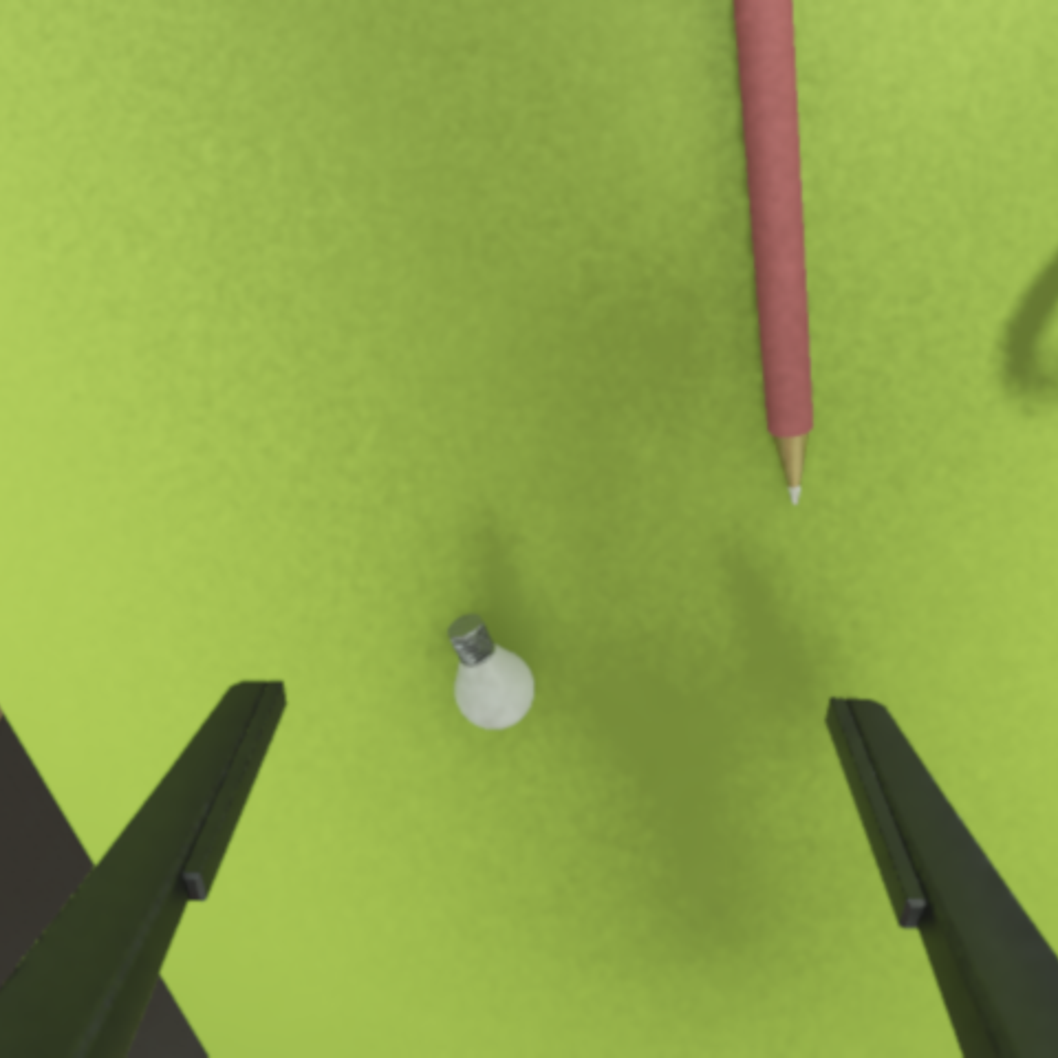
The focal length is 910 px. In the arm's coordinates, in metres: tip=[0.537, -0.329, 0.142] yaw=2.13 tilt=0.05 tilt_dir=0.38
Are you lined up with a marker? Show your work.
Marker: pixel (776, 223)
Where the gripper would land: (567, 331)
Offset right in the picture ≈ 0.048 m
Offset up in the picture ≈ 0.031 m
Picture right, in the arm's axes = (cos(yaw), sin(yaw)) = (cos(2.13), sin(2.13)) = (-0.531, 0.848)
Picture up, in the arm's axes = (-sin(yaw), cos(yaw)) = (-0.848, -0.531)
Move = offset right · picture right + offset up · picture up = 0.048 · (-0.531, 0.848) + 0.031 · (-0.848, -0.531) = (-0.052, 0.024) m
Target = tip + move = (0.537, -0.329) + (-0.052, 0.024) = (0.485, -0.305) m
Distance to move = √((-0.052)² + 0.024²) = 0.057 m
Lined up (within 0.02 m)? 0.057 ≥ 0.02, so no
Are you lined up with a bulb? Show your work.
Bulb: pixel (488, 677)
Where the gripper would land: (567, 331)
Offset right in the picture ≈ -0.022 m
Offset up in the picture ≈ -0.104 m
Picture right, in the arm's axes = (cos(yaw), sin(yaw)) = (cos(2.13), sin(2.13)) = (-0.531, 0.848)
Picture up, in the arm's axes = (-sin(yaw), cos(yaw)) = (-0.848, -0.531)
Move = offset right · picture right + offset up · picture up = -0.022 · (-0.531, 0.848) + (-0.104) · (-0.848, -0.531) = (0.100, 0.037) m
Target = tip + move = (0.537, -0.329) + (0.100, 0.037) = (0.637, -0.292) m
Distance to move = √(0.100² + 0.037²) = 0.107 m
Lined up (within 0.02 m)? 0.107 ≥ 0.02, so no
